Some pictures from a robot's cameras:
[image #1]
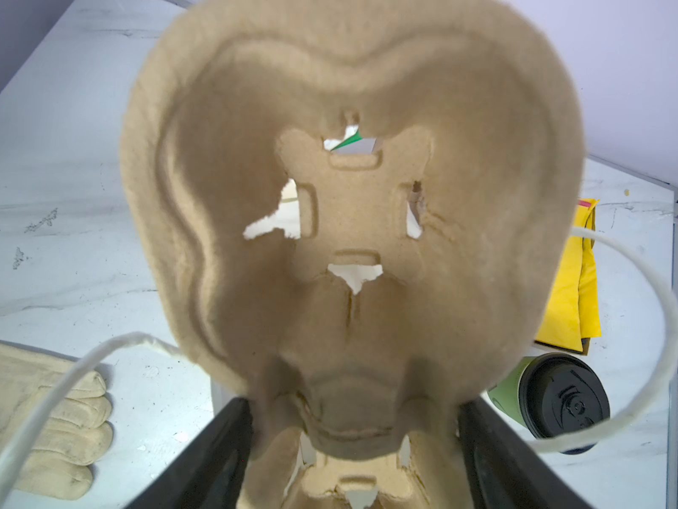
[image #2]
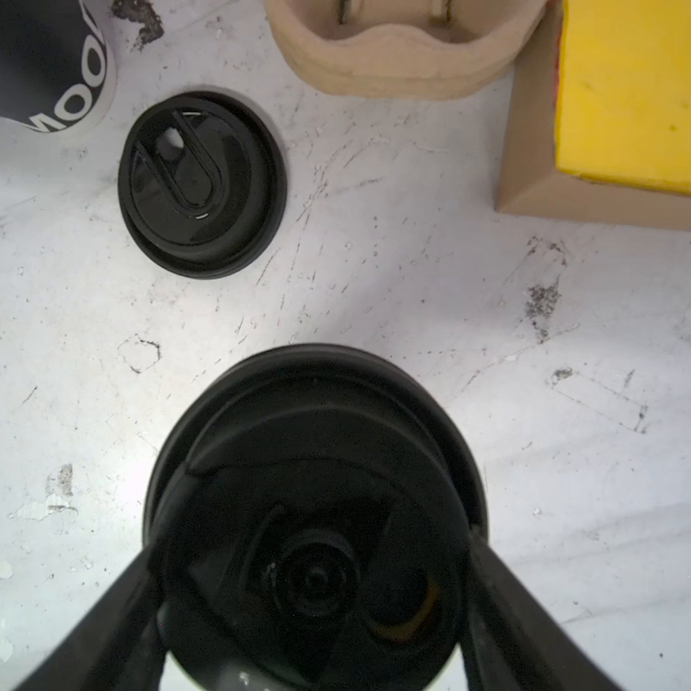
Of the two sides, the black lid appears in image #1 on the right.
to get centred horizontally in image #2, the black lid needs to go right.
